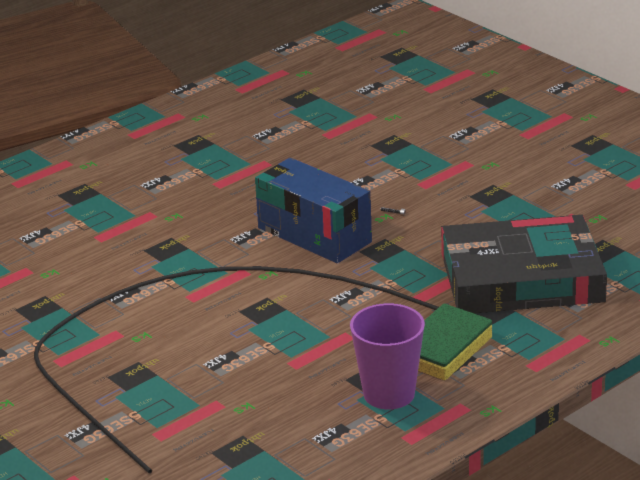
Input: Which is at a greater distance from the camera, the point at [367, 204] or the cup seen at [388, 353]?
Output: the point at [367, 204]
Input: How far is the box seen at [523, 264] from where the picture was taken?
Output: 2.29 m
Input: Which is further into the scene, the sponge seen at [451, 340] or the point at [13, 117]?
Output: the point at [13, 117]
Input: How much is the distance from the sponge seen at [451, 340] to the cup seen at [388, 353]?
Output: 0.14 m
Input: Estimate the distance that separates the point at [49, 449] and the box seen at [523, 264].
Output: 0.60 m
